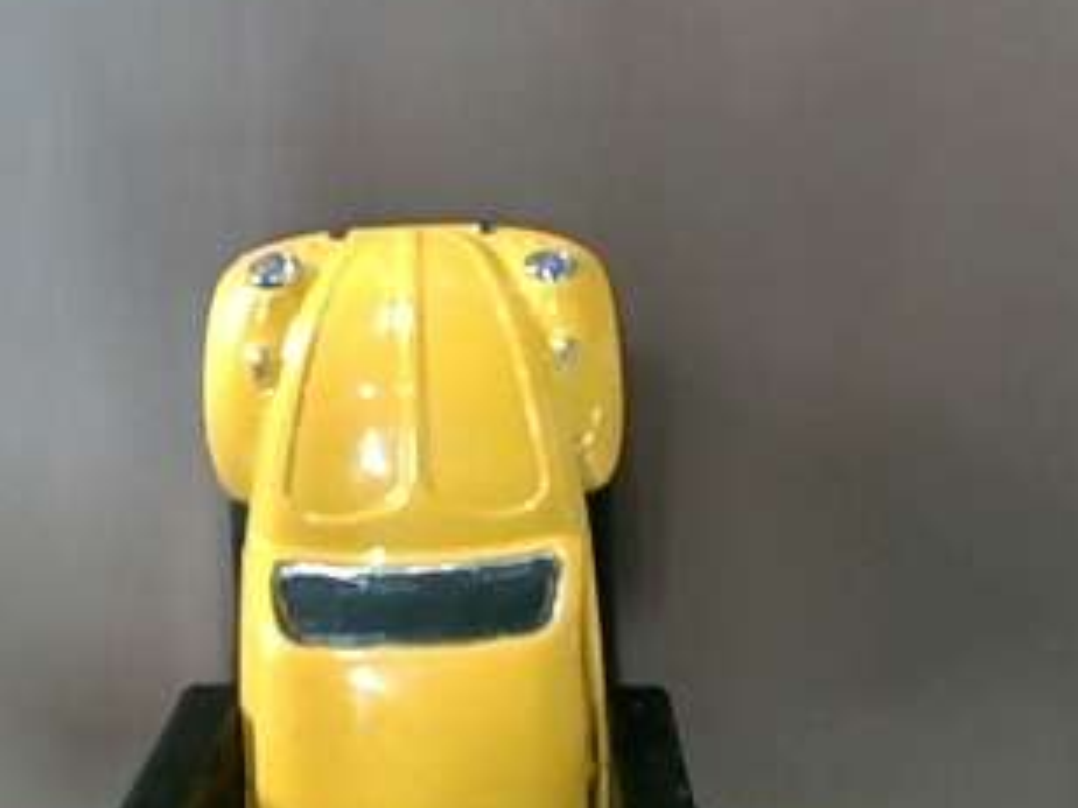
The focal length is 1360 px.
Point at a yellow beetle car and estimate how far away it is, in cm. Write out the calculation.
Position in the image: (407, 379)
Endpoints: (238, 648), (601, 646)
Apparent size = √((601 − 238)² + (648 − 646)²) = 363 px
True size ≈ 3.7 cm
Distance from the camera = focal length × true size ÷ apparent size = 1360 × 3.7 ÷ 363 = 13.9 cm
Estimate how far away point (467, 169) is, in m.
0.17
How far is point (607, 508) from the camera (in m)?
0.17
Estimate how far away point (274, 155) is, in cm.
16.5
